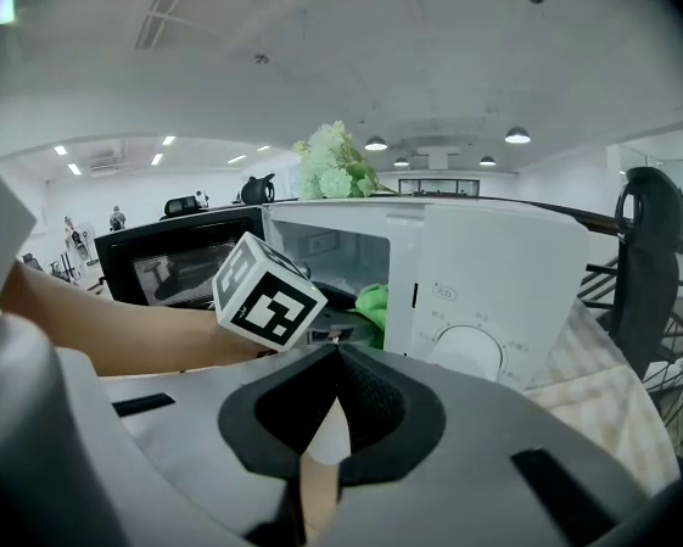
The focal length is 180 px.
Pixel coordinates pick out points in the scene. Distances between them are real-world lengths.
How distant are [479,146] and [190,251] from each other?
722.7 centimetres

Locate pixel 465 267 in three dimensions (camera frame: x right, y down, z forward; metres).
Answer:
(0.062, -0.002, 0.083)

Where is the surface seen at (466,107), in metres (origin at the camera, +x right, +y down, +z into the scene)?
(2.954, -3.736, 2.765)

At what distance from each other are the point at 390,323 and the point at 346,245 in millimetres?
379

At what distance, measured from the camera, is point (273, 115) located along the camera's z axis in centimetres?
260.4

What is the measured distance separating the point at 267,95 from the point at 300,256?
3761 mm

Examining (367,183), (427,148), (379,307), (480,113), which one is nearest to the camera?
(379,307)

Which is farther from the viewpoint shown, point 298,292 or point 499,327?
point 298,292

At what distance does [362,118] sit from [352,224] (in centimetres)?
537.6

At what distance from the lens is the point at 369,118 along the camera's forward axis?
3.806m

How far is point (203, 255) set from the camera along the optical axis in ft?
1.018

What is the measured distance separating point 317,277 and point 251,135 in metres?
3.629

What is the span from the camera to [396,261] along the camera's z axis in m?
0.153

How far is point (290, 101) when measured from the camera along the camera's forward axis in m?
2.597

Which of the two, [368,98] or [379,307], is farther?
[368,98]

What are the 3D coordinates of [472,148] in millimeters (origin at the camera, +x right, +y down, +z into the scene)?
(4255, -3899, 4346)

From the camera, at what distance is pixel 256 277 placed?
12.4 cm

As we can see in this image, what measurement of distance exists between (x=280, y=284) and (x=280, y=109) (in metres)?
4.130

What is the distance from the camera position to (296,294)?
14.1 cm

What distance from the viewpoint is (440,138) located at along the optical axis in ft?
14.797

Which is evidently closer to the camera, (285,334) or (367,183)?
(285,334)

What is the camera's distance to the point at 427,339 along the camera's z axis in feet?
0.369

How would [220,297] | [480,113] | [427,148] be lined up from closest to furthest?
[220,297]
[480,113]
[427,148]
